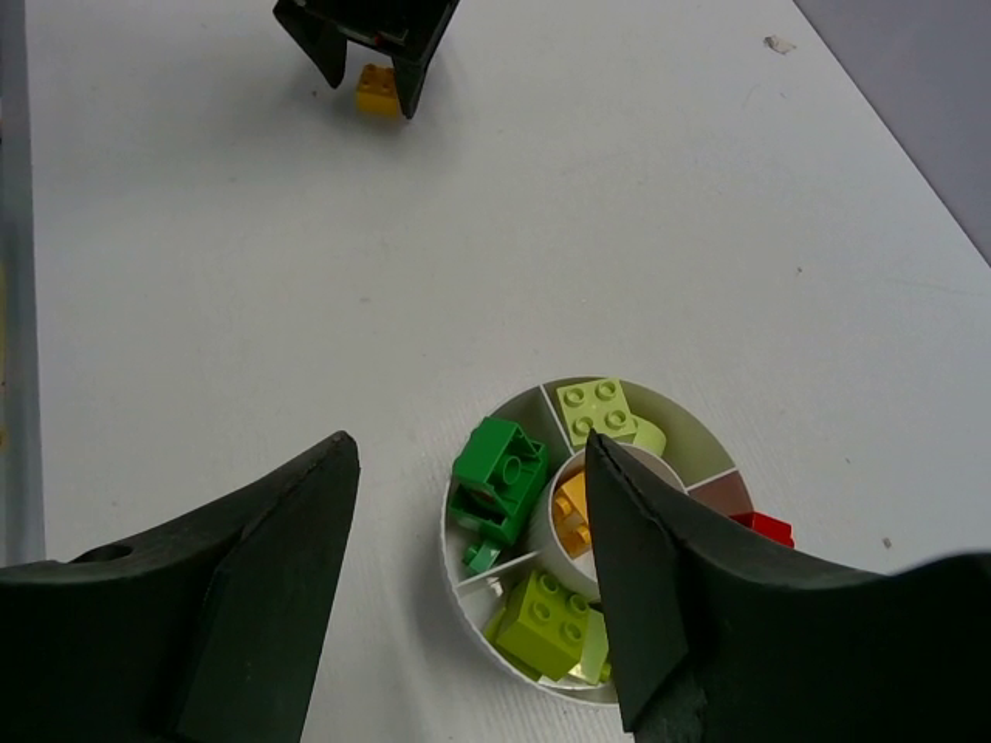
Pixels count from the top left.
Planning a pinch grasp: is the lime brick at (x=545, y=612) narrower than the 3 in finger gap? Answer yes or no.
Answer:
Yes
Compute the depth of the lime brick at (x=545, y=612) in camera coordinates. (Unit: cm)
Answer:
25.6 cm
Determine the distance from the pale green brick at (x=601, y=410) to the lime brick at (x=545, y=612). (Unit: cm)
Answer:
9.5 cm
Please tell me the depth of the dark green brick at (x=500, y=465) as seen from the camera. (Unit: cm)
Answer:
26.8 cm
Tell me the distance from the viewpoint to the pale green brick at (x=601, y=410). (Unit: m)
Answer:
0.292 m
